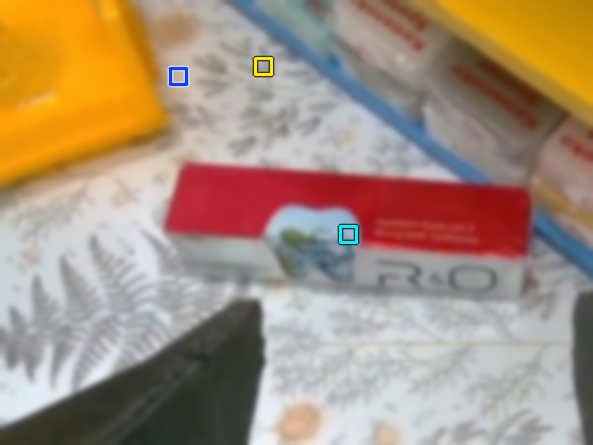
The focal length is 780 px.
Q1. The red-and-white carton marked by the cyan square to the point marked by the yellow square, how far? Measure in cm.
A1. 16.0 cm

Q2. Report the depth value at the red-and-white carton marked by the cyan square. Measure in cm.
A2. 38.7 cm

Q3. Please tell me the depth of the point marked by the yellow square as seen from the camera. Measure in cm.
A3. 50.0 cm

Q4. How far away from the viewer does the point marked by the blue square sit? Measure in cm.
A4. 50.8 cm

